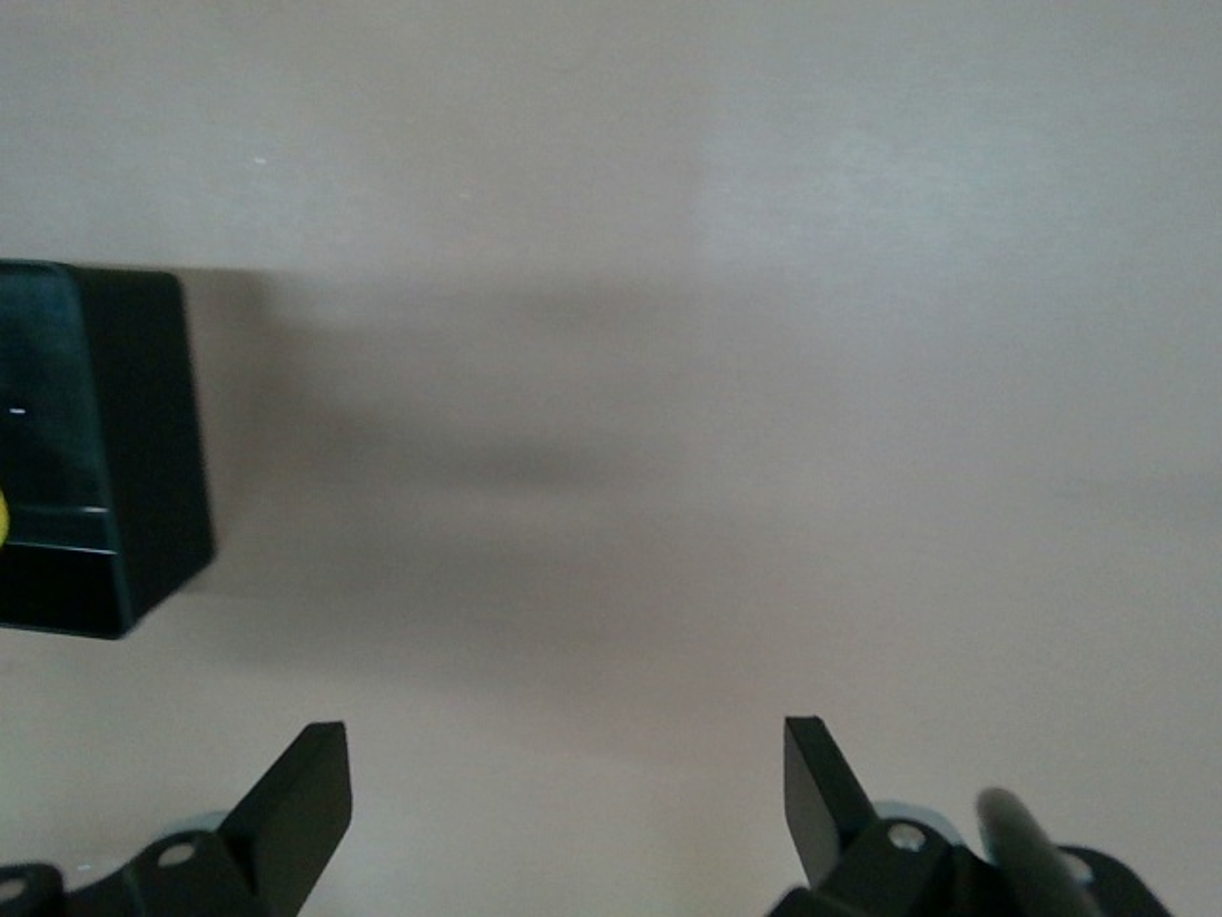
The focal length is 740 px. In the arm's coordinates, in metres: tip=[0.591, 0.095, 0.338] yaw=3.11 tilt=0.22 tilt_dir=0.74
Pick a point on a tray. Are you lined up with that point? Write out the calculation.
Tray: pixel (98, 447)
Spot straight below the gripper: (676, 415)
Offset right in the picture ≈ -0.334 m
Offset up in the picture ≈ -0.005 m
Picture right, in the arm's axes = (cos(yaw), sin(yaw)) = (cos(3.11), sin(3.11)) = (-1.000, 0.032)
Picture up, in the arm's axes = (-sin(yaw), cos(yaw)) = (-0.032, -1.000)
Move = offset right × picture right + offset up × picture up = -0.334 × (-1.000, 0.032) + (-0.005) × (-0.032, -1.000) = (0.334, -0.006) m
Goal = tip + move = (0.591, 0.095) + (0.334, -0.006) = (0.925, 0.089) m
Distance to move = √(0.334² + (-0.006)²) = 0.334 m
Lined up (within 0.02 m)? 0.334 ≥ 0.02, so no
